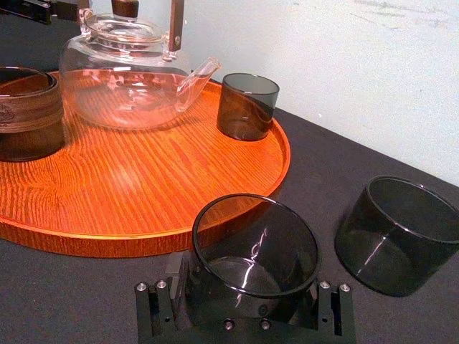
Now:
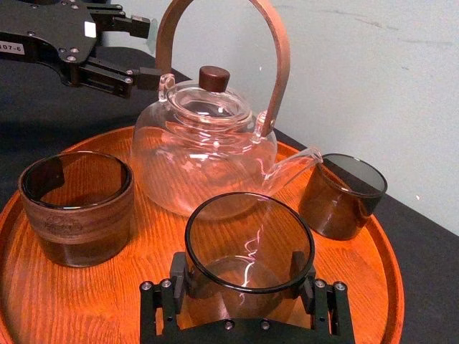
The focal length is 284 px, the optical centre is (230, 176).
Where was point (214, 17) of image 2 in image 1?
out of view
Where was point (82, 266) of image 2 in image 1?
[21, 160]
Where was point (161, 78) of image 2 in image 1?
[80, 12]
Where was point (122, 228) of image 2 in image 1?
[53, 126]
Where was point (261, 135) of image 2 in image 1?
[169, 51]
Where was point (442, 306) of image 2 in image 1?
[324, 176]
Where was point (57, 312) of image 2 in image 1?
[1, 187]
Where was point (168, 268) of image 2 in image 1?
[99, 160]
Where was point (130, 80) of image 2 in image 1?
[47, 5]
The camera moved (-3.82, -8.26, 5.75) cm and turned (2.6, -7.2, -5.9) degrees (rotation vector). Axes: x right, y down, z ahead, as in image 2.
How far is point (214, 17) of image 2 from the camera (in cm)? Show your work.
Same point in image 1: out of view, so can't triangulate
Estimated depth ≈ 52.3 cm
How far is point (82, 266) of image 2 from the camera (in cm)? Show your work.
Same point in image 1: (21, 160)
Lens distortion: small
Corrected for the turn = (21, 160) rotated by (-2.6, 7.2, 5.9) degrees = (74, 156)
Shift in y = 156 - 266 = -110 px
Pixels from centre = 156 - 176 = -20 px
Depth = (focal length × move down - pixels from centre × move ahead) / shift = (284 × (-8.26) - (-20) × 5.75) / (-110) = (-2345.84 - (-115)) / (-110) = -2230.84 / (-110) = 20.3 cm
